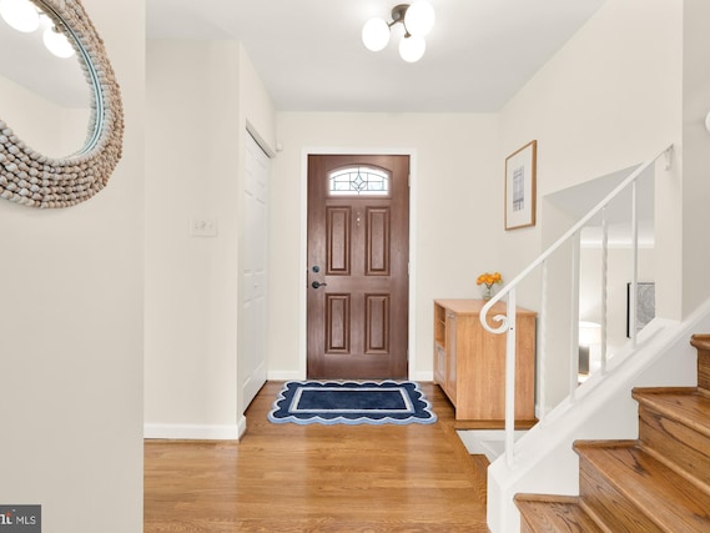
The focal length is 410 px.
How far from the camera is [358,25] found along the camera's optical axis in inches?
93.2

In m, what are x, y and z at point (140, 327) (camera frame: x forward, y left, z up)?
(1.29, 0.67, -0.19)

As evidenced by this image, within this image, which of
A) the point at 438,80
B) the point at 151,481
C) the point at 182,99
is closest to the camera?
the point at 151,481

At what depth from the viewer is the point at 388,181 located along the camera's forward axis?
12.2ft

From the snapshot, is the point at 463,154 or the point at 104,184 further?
the point at 463,154

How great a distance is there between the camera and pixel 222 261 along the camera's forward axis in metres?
2.50

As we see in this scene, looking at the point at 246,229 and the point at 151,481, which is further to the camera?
the point at 246,229

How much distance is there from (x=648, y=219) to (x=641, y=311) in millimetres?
1737

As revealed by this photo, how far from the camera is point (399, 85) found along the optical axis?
3.11 meters

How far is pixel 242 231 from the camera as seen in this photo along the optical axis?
8.66 feet

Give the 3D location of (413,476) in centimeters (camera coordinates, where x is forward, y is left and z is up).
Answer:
(206, -29, -104)

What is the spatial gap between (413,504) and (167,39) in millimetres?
2849

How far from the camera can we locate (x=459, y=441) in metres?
2.44

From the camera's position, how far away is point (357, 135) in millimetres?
3654

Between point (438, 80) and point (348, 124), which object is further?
point (348, 124)

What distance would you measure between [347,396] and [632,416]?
2.04 meters

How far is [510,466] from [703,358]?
2.68 feet

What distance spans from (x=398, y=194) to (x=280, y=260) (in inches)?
47.7

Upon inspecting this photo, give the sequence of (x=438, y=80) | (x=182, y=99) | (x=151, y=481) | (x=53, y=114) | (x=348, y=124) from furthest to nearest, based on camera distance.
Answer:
(x=348, y=124)
(x=438, y=80)
(x=182, y=99)
(x=151, y=481)
(x=53, y=114)

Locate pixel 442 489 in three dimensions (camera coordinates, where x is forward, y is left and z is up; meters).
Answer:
(1.94, -0.41, -1.04)

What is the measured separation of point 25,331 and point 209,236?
65.8 inches

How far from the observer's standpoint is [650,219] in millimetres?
2499

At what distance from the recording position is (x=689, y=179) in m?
1.60
